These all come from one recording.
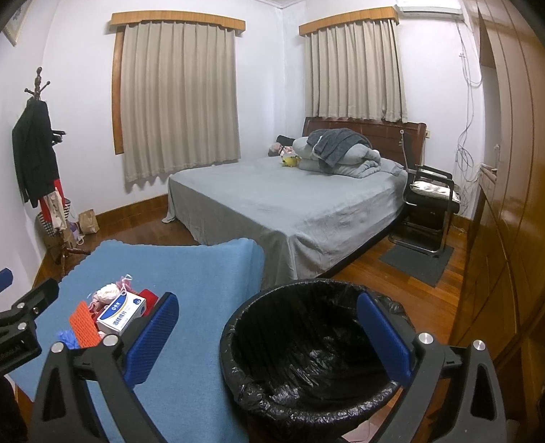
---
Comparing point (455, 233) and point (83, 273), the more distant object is point (455, 233).
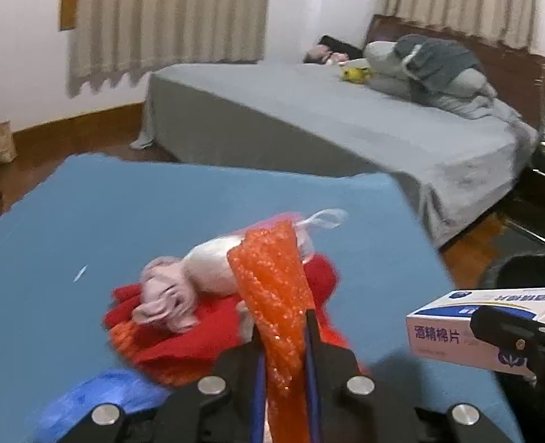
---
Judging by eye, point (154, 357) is 0.195m from the camera.
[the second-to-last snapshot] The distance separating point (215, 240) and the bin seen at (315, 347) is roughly 1.141m.
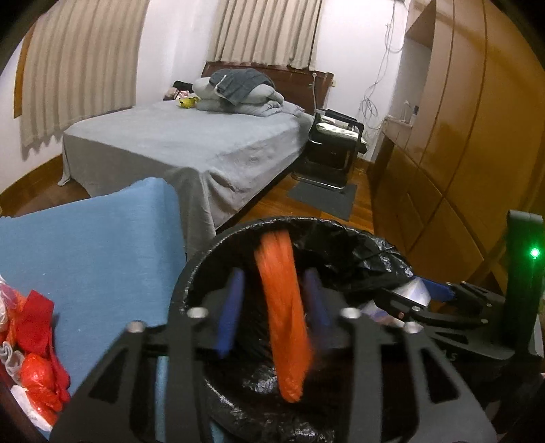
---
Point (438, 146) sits 0.658m from the camera.
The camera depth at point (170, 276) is 0.258m.
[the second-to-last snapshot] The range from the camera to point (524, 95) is 1.896m.
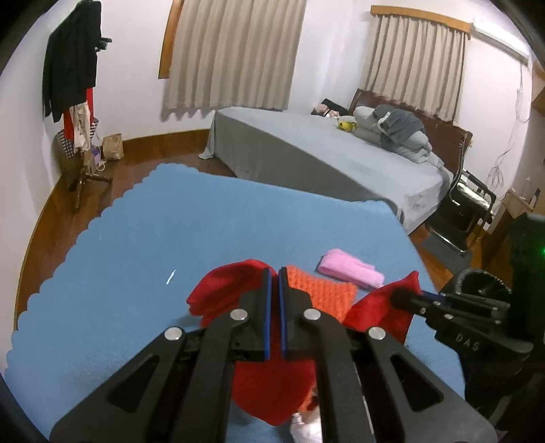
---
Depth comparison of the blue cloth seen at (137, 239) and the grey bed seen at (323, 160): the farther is the grey bed.
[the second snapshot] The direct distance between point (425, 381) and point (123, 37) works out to 2.488m.
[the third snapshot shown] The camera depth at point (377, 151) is 2.106m.
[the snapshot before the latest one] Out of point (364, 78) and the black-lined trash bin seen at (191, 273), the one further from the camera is point (364, 78).
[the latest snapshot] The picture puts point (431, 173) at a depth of 1.276m.
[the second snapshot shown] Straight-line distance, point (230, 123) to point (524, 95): 2.167m.
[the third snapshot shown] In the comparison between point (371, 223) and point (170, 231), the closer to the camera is point (170, 231).
